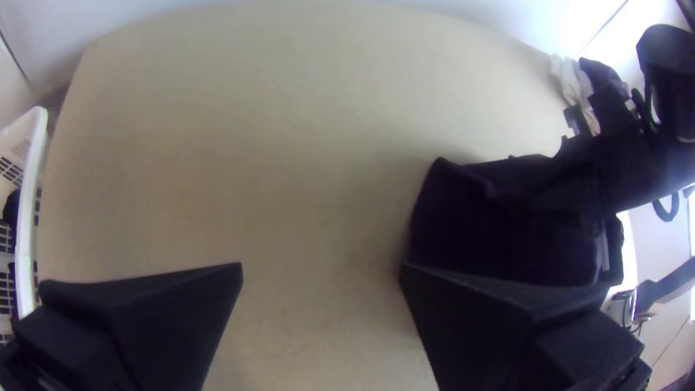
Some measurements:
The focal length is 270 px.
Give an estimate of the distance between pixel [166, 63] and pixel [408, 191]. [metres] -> 0.345 m
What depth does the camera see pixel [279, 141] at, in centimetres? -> 26.8 cm
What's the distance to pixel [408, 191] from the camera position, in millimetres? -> 283 mm
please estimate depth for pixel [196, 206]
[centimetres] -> 22.7 cm
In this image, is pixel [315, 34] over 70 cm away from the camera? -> nope
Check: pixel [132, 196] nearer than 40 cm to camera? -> yep
